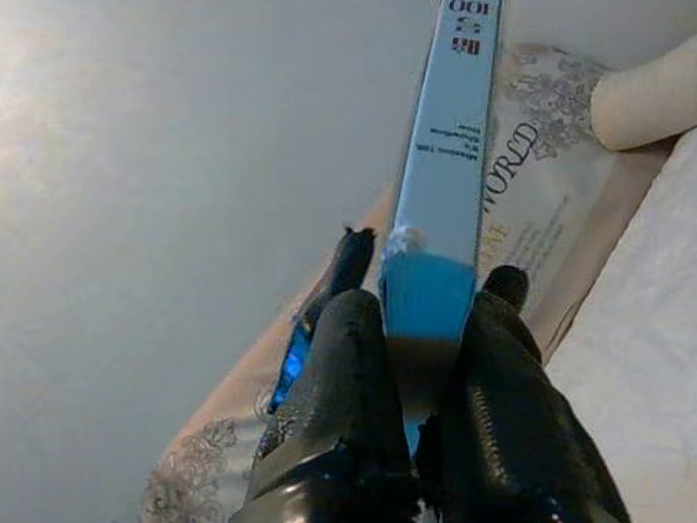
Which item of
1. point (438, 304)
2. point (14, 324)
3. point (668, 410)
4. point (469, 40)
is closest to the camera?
point (438, 304)

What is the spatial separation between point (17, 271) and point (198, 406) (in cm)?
44.6

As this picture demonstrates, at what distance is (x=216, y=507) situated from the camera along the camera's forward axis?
0.96 metres

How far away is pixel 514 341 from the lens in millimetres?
77

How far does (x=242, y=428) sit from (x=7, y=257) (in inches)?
22.76

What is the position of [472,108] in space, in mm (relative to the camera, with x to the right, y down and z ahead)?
(20, -25, 91)

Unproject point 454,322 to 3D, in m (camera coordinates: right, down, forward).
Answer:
(0.014, 0.008, 0.074)

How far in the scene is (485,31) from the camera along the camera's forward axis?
0.352 feet

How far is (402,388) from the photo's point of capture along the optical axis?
0.08 meters

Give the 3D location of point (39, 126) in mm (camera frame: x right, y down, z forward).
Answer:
(-654, -285, 1188)

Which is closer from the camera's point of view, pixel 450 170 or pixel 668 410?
pixel 450 170

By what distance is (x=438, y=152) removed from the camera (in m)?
0.08

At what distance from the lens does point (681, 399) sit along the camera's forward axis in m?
0.56

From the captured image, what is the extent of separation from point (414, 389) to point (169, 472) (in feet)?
3.44

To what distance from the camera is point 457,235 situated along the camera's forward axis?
0.245ft

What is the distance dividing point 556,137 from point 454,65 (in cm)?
128.0

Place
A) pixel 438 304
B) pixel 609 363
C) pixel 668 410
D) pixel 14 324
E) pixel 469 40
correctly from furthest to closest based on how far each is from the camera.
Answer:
1. pixel 14 324
2. pixel 609 363
3. pixel 668 410
4. pixel 469 40
5. pixel 438 304

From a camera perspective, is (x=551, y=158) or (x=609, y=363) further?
(x=551, y=158)

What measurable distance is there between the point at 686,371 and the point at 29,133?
4.118 feet

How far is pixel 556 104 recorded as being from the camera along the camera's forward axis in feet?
4.25

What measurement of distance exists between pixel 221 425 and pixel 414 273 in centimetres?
103.0

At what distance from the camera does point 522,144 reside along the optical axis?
1.26 metres

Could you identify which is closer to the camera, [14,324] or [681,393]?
[681,393]
